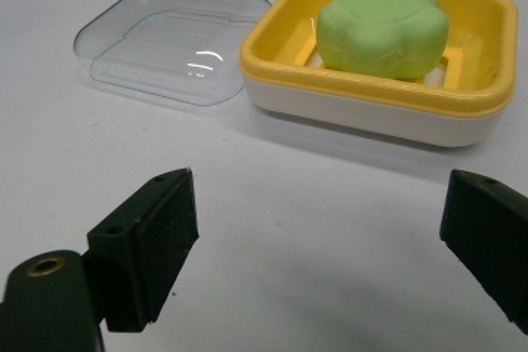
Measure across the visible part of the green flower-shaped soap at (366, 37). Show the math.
True size ≈ 6.3 cm
Edge pixels: (317, 37), (447, 37)
Size in the image = 447 − 317 = 130 px
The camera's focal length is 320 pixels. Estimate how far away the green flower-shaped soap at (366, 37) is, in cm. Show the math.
Depth = focal length × true size ÷ size in the image = 320 × 6.3 ÷ 130 = 15.5 cm
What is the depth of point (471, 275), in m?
0.12
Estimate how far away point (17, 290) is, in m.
0.06
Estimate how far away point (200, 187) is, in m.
0.16
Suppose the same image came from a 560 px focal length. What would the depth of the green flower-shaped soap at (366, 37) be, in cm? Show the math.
Depth = focal length × true size ÷ size in the image = 560 × 6.3 ÷ 130 = 27.1 cm
